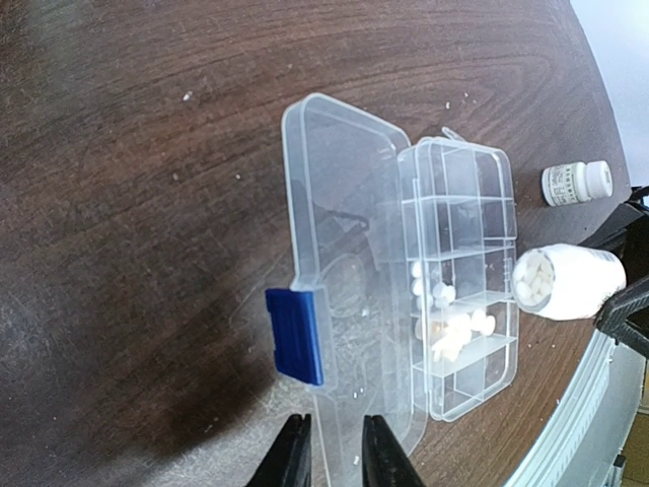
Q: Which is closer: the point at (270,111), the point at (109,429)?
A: the point at (109,429)
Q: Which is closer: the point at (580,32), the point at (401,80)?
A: the point at (401,80)
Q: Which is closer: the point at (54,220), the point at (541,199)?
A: the point at (54,220)
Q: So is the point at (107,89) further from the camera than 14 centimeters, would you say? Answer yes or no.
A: no
